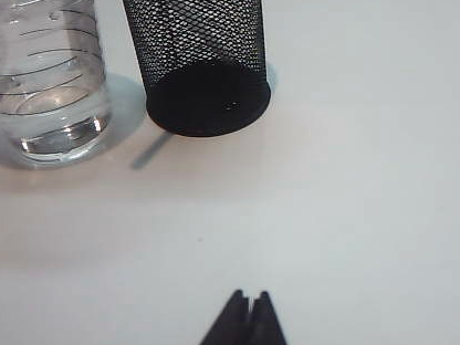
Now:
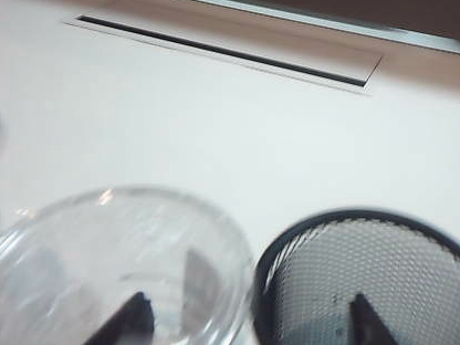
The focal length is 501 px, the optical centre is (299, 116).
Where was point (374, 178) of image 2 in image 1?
out of view
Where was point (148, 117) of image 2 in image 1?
out of view
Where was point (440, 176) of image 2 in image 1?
out of view
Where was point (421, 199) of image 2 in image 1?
out of view
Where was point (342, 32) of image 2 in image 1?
out of view
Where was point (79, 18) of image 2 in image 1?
out of view
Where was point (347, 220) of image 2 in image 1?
out of view
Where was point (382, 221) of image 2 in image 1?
out of view
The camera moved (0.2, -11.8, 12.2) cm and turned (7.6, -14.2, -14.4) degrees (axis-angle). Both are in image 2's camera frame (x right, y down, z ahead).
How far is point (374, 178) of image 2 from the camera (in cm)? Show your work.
In image 1: out of view, so can't triangulate
Depth by eye ≈ 39.7 cm
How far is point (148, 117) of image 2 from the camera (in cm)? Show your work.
In image 1: out of view, so can't triangulate
Depth by eye ≈ 45.1 cm
